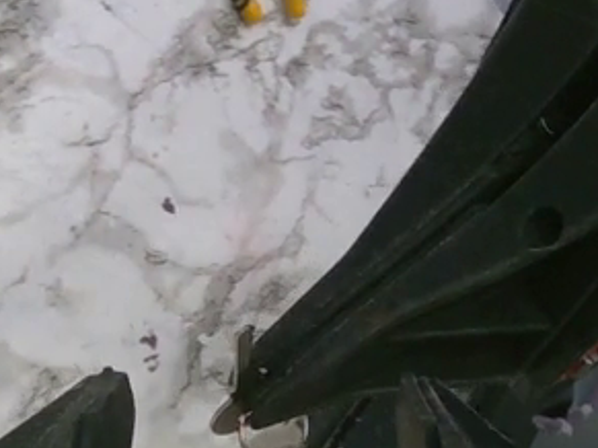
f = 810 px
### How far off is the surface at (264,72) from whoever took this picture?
Approx. 53.5 cm

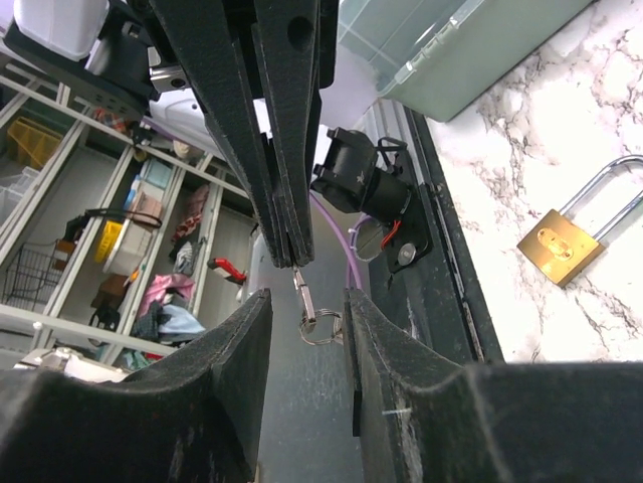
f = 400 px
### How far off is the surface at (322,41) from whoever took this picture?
Approx. 15.3 cm

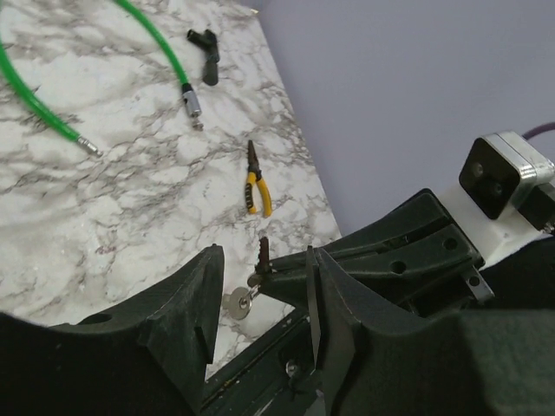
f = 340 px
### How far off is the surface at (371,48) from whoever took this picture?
Approx. 77.1 cm

